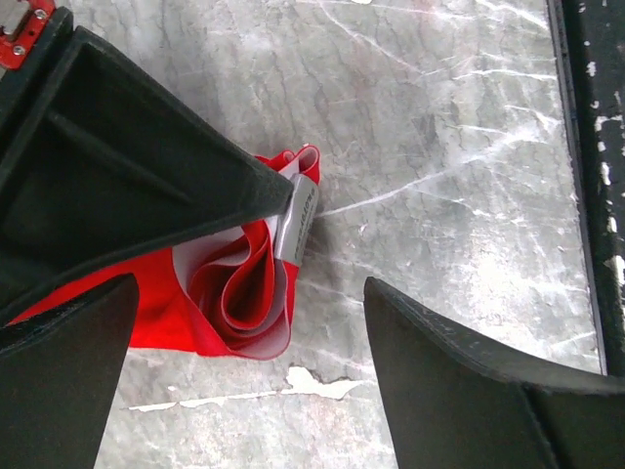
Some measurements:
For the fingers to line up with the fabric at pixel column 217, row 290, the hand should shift 1.2 centimetres left.
